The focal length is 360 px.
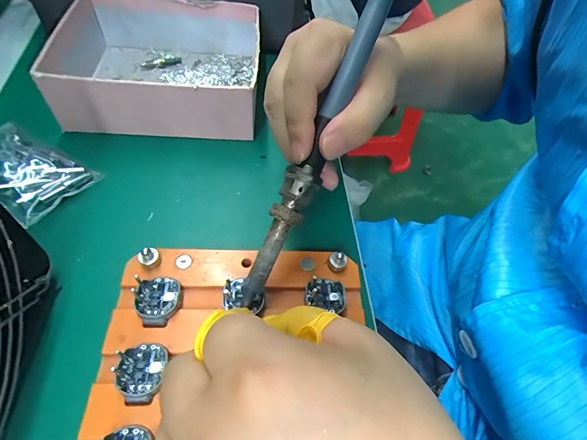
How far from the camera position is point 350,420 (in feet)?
0.330

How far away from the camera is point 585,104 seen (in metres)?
0.169

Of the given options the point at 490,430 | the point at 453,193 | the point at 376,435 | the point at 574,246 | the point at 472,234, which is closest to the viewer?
the point at 376,435

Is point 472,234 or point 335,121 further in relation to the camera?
point 472,234

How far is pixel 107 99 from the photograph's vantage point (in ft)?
0.923

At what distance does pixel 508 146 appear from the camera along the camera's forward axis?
1.279 meters

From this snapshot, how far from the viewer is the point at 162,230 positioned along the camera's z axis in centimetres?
27.2

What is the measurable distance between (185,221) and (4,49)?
33.7cm

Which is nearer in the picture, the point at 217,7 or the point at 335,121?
the point at 335,121

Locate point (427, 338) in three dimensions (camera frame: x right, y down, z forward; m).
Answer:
(0.122, 0.107, 0.322)

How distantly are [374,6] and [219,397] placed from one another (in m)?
0.220

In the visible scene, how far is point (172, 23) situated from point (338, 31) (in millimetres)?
219

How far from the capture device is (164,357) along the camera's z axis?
0.205 meters

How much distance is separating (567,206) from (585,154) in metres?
0.030

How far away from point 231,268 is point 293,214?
61mm

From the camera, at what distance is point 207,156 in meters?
0.310

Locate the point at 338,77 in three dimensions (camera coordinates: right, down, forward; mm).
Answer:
(27, -85, 213)

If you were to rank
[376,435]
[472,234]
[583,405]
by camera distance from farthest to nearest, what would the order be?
[472,234] > [583,405] > [376,435]

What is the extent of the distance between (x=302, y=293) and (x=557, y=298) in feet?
0.522

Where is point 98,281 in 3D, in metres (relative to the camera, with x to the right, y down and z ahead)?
(-0.131, 0.041, 0.250)

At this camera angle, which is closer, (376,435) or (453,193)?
(376,435)

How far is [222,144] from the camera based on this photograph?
1.060ft

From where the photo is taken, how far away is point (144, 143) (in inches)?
12.53
